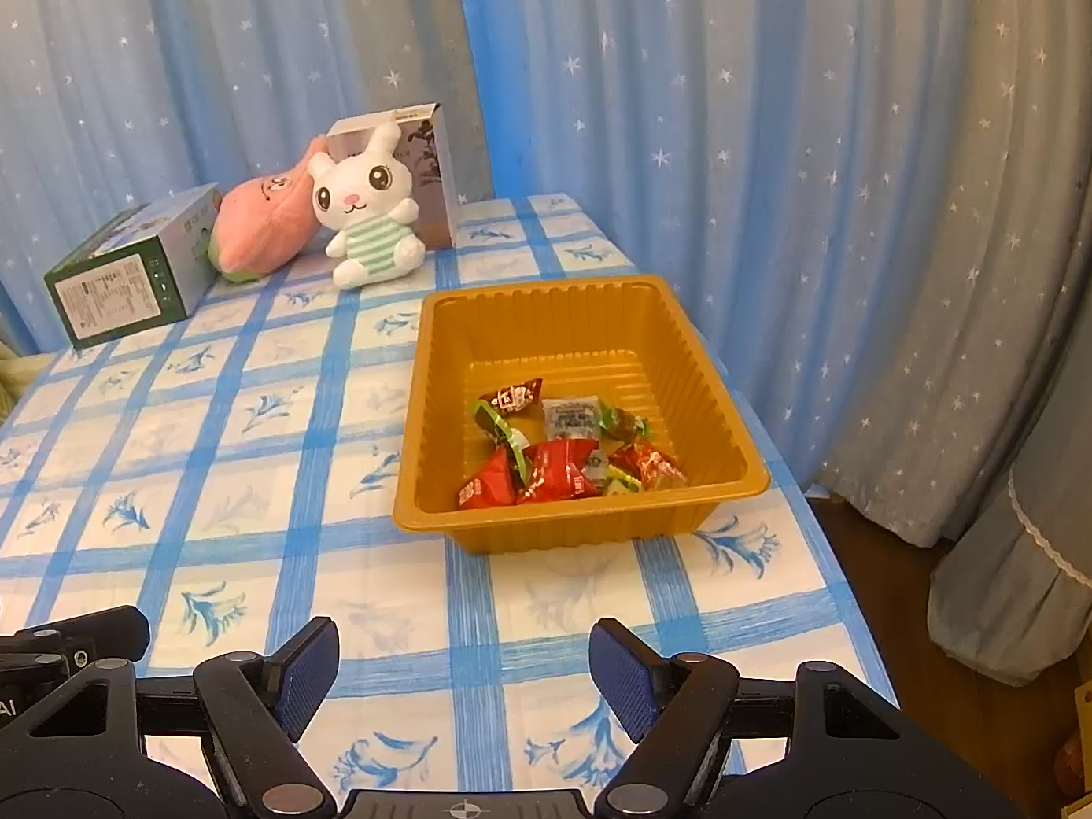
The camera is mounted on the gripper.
the orange plastic tray at (616, 340) span across	21.9cm
the orange plastic tray at (616, 340)/the red candy at (555, 460) farther from lens	the orange plastic tray
